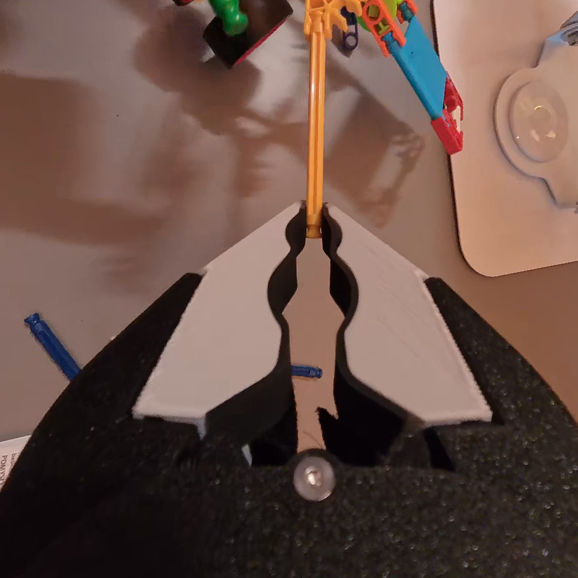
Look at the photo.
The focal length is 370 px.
Prompt: Farther one, pixel (458, 242) or pixel (192, 399)?
Options: pixel (192, 399) | pixel (458, 242)
Response: pixel (458, 242)

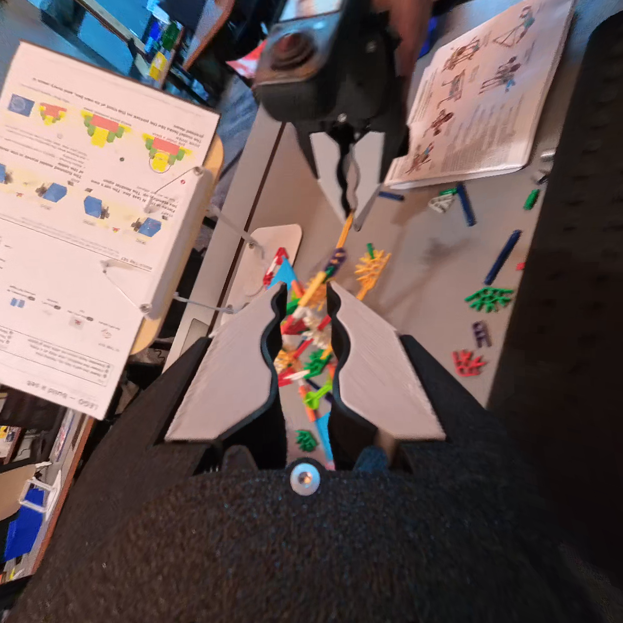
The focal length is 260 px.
Prompt: Farther one, pixel (24, 294) or pixel (251, 245)?
Options: pixel (251, 245) | pixel (24, 294)
Response: pixel (251, 245)

